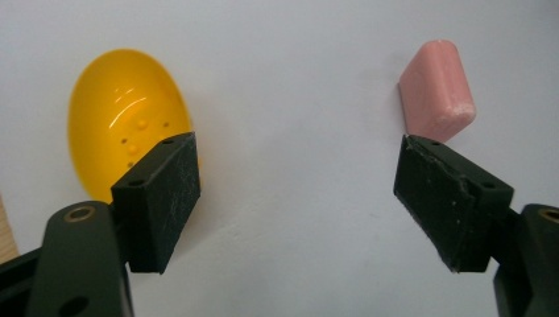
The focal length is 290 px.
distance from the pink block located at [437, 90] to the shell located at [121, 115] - 0.236 metres
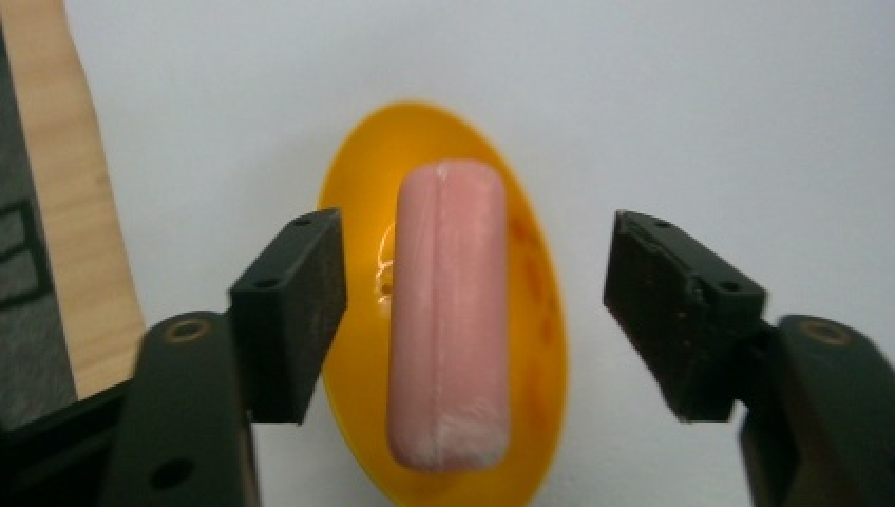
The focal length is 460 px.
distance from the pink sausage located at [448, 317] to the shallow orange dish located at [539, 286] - 0.046 metres
